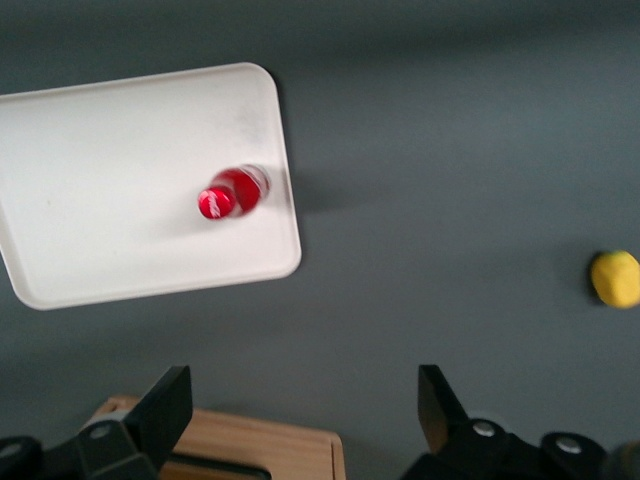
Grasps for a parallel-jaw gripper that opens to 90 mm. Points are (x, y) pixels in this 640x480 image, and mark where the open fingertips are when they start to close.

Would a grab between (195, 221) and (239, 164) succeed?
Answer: Yes

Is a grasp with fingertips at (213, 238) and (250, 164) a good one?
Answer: Yes

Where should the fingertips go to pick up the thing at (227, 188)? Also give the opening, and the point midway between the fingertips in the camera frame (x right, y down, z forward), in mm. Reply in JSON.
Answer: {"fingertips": [[211, 171], [246, 218]], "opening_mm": 51, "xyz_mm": [-85, -40, 342]}

